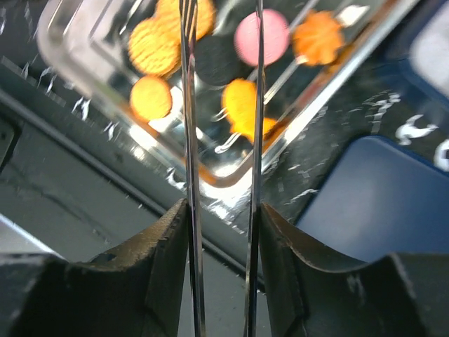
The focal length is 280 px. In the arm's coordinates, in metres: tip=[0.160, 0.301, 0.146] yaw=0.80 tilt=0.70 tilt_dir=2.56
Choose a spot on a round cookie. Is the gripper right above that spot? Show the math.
Round cookie: at (150, 100)
Spot straight below the gripper: (245, 167)
Gap right in the image ~ -0.092 m
Gap up in the image ~ 0.066 m
Image right, in the arm's axes = (cos(yaw), sin(yaw)) = (cos(0.80), sin(0.80)) = (0.697, 0.717)
Image up, in the arm's axes = (-sin(yaw), cos(yaw)) = (-0.717, 0.697)
Move = gap right * image right + gap up * image up = -0.092 * (0.697, 0.717) + 0.066 * (-0.717, 0.697) = (-0.111, -0.020) m
Target = tip + move = (0.160, 0.301) + (-0.111, -0.020) = (0.049, 0.281) m
Length of the move = sqrt((-0.111)**2 + (-0.020)**2) = 0.113 m
Lined up (within 0.02 m)? 0.113 >= 0.02, so no
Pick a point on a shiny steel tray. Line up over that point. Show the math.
Shiny steel tray: at (83, 34)
Spot straight below the gripper: (245, 167)
Gap right in the image ~ -0.161 m
Gap up in the image ~ 0.131 m
Image right, in the arm's axes = (cos(yaw), sin(yaw)) = (cos(0.80), sin(0.80)) = (0.697, 0.717)
Image up, in the arm's axes = (-sin(yaw), cos(yaw)) = (-0.717, 0.697)
Move = gap right * image right + gap up * image up = -0.161 * (0.697, 0.717) + 0.131 * (-0.717, 0.697) = (-0.206, -0.024) m
Target = tip + move = (0.160, 0.301) + (-0.206, -0.024) = (-0.046, 0.277) m
Length of the move = sqrt((-0.206)**2 + (-0.024)**2) = 0.207 m
Lined up already (within 0.02 m)? 0.207 >= 0.02, so no
